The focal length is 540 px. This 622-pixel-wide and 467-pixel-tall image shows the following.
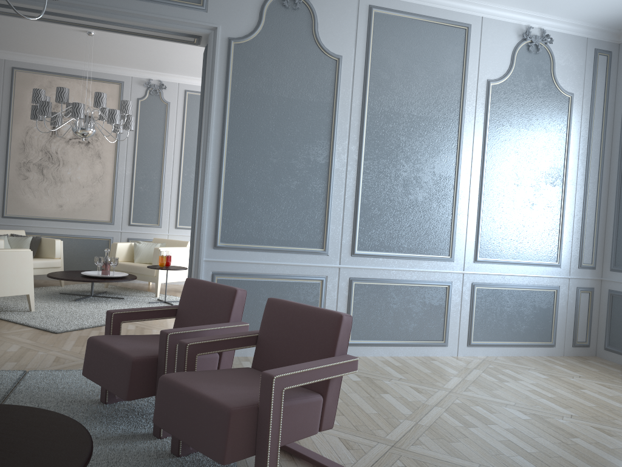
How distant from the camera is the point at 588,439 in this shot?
2.66 m

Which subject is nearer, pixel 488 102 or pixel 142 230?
pixel 488 102

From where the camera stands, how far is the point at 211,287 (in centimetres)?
273

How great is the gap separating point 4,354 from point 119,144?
4018 millimetres

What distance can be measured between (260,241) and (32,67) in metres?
4.66

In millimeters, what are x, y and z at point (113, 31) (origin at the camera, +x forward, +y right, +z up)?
(3697, -1353, 1318)

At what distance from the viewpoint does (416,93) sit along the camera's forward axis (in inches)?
160

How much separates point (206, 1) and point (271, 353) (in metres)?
2.50

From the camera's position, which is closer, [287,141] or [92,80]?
[287,141]

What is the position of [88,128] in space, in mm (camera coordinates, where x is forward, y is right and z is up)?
(5458, -2256, 967)

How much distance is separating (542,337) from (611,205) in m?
1.25

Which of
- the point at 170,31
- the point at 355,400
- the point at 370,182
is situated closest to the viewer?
the point at 355,400

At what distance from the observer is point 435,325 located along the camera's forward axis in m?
4.16

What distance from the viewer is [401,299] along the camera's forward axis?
4.08m

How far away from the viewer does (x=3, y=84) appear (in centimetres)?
654

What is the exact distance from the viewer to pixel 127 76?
6930mm

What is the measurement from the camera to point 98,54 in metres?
6.33

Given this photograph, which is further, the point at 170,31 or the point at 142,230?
the point at 142,230

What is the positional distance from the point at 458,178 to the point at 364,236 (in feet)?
2.93

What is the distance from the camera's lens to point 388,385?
10.9ft

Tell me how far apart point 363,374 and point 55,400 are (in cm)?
182

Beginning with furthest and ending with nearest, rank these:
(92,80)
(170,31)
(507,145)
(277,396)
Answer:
(92,80), (507,145), (170,31), (277,396)

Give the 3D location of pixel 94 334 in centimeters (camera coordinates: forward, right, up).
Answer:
(408, -164, -84)
